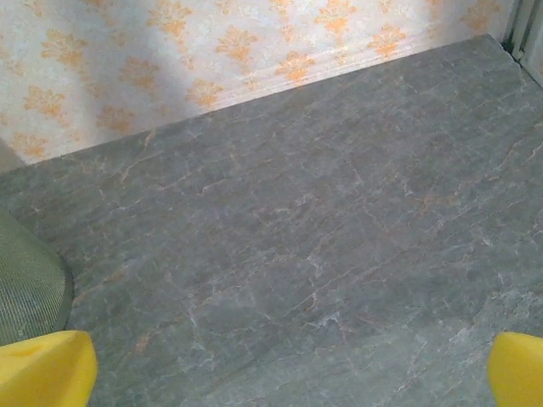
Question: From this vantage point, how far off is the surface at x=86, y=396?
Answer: Roughly 9.4 cm.

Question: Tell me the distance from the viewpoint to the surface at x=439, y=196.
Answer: Roughly 45.7 cm.

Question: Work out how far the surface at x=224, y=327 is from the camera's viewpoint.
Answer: Roughly 42.8 cm.

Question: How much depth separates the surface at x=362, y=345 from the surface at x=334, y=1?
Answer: Roughly 14.1 cm.

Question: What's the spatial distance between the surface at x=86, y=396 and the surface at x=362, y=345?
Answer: Roughly 33.4 cm.

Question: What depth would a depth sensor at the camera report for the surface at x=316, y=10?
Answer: Roughly 53.2 cm.

